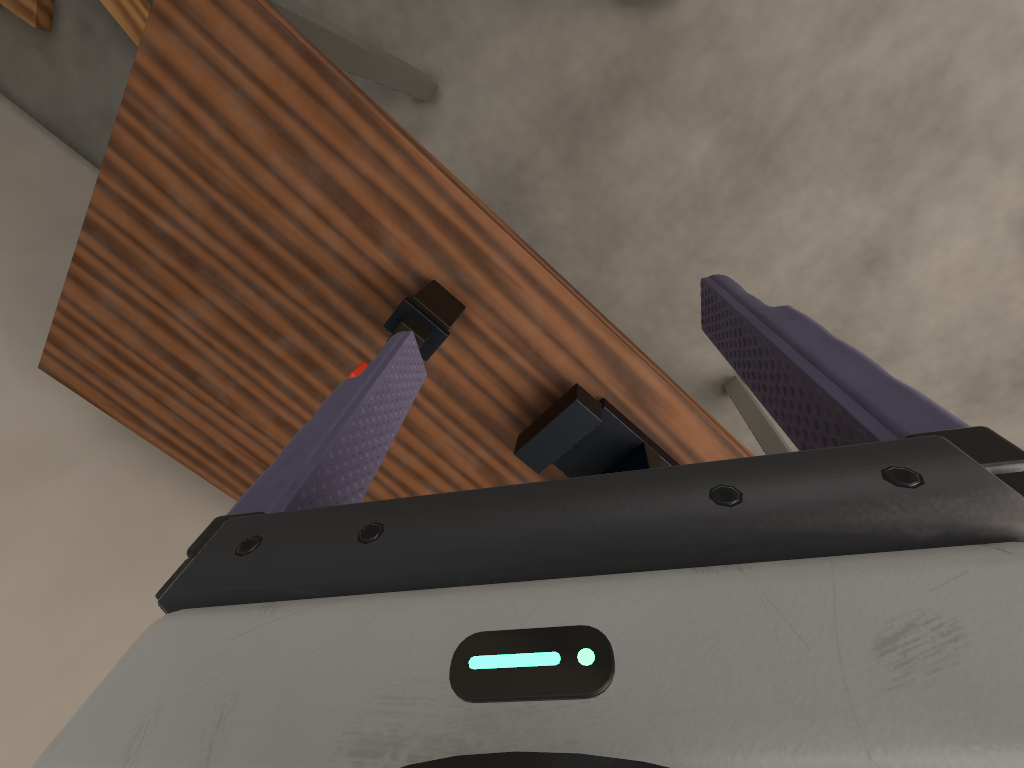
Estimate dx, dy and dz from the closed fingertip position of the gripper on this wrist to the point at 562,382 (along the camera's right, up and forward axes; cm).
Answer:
(5.7, -2.3, 47.0)

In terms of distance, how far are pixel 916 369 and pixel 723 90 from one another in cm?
103.2

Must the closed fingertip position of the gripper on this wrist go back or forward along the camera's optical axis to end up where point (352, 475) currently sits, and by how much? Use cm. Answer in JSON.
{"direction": "back", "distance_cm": 6.7}

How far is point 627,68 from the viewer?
1.161m

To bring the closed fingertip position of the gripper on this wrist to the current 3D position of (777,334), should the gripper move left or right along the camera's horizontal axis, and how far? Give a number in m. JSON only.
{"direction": "right", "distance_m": 0.059}

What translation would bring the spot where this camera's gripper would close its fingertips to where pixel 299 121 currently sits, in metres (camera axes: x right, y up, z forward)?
(-0.287, 0.307, 0.361)

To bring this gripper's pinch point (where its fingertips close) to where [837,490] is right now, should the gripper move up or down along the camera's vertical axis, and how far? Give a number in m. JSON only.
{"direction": "down", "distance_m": 0.040}

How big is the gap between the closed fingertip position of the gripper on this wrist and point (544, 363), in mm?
461

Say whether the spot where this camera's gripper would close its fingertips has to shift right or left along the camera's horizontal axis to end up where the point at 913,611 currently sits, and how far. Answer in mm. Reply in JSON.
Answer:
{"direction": "right", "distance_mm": 24}

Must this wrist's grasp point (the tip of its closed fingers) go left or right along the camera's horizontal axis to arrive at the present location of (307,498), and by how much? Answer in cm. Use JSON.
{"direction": "left", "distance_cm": 7.2}

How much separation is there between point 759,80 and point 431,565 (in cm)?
147.4

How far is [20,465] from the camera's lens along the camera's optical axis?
2.776 ft

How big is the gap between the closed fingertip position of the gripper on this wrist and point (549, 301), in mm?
429

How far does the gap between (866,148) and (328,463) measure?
1555 mm

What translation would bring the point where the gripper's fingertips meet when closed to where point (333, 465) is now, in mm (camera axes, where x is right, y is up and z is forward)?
(-71, -49, -75)

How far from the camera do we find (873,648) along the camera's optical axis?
1.80 inches

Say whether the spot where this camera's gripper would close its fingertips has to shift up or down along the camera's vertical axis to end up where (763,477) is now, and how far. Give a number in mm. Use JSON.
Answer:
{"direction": "down", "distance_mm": 39}

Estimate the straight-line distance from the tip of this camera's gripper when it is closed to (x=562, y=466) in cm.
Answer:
52.8

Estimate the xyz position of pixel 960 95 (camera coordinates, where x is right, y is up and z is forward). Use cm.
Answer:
(109.1, 70.2, 109.2)

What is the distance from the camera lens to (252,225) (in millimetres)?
636
